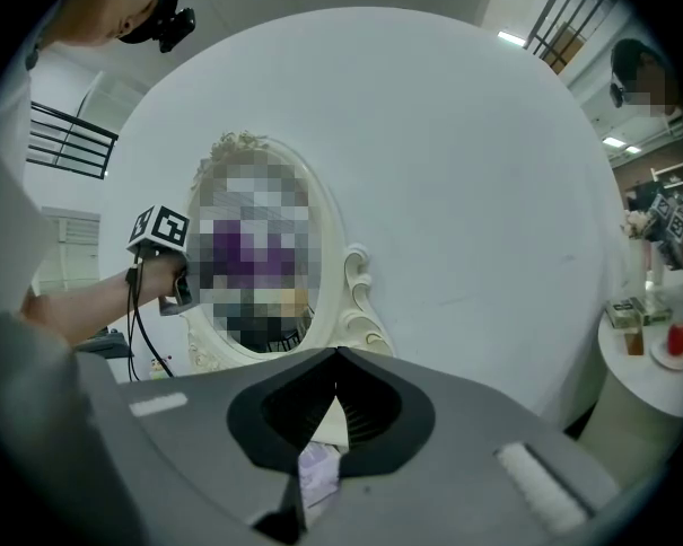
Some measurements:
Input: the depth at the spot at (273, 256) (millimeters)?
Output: 413 mm or so.
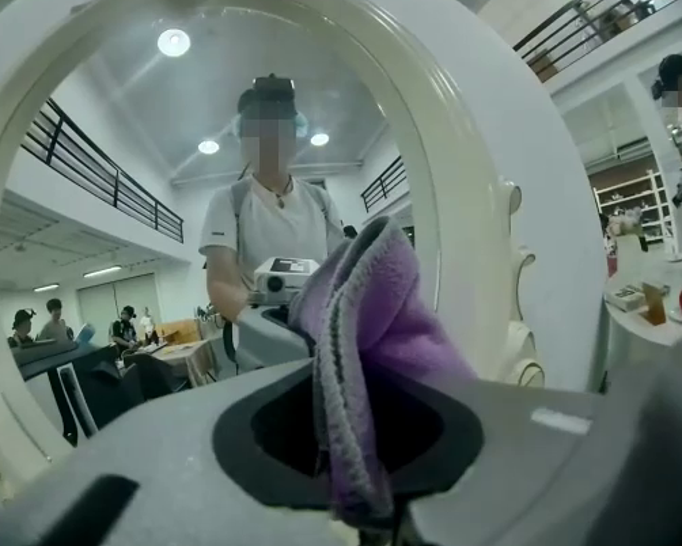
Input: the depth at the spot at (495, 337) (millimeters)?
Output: 122 mm or so.
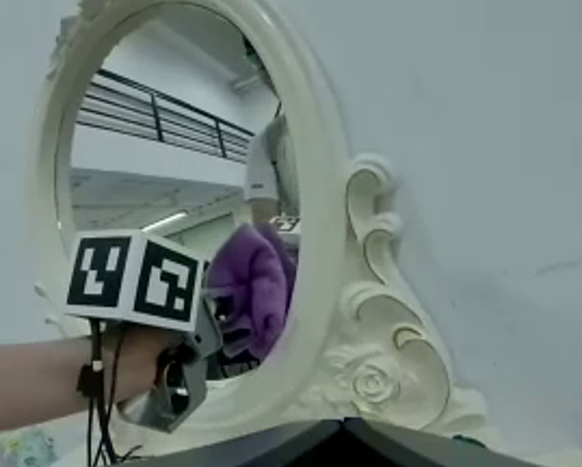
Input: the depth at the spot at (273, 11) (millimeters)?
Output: 348 mm or so.
